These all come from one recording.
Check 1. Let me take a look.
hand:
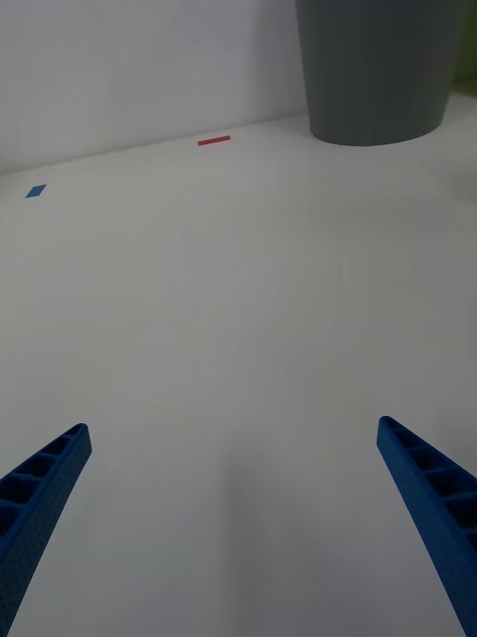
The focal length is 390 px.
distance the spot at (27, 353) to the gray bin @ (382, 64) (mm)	413
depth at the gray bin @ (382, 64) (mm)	380
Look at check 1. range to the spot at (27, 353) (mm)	272
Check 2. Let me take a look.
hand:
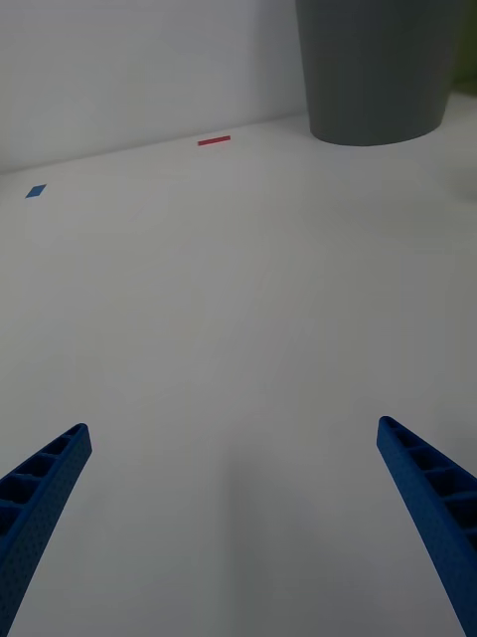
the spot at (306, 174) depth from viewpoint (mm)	410
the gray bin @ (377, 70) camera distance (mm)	385
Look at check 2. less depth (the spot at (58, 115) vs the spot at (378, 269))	spot at (378, 269)
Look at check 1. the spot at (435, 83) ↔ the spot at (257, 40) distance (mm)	239
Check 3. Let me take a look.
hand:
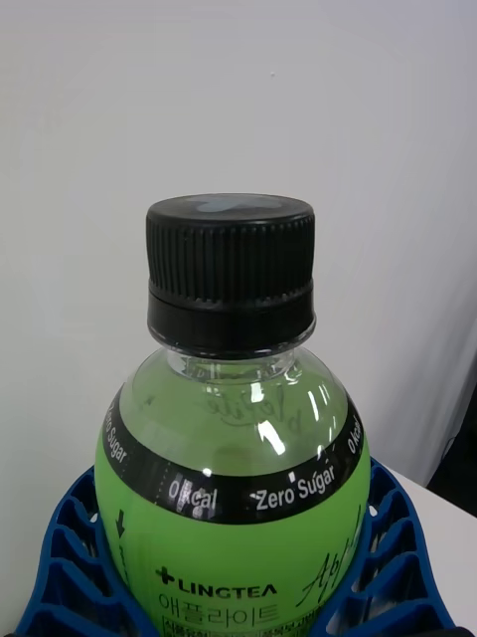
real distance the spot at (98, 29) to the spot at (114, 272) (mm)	128
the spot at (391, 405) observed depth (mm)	686
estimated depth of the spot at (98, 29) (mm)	201
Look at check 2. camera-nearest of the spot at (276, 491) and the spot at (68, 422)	spot at (276, 491)
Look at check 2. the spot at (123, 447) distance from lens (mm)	204
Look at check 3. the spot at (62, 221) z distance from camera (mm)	212
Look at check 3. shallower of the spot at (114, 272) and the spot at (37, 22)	spot at (37, 22)
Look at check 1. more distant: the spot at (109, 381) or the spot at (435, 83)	spot at (435, 83)
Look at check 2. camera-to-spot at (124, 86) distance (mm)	524
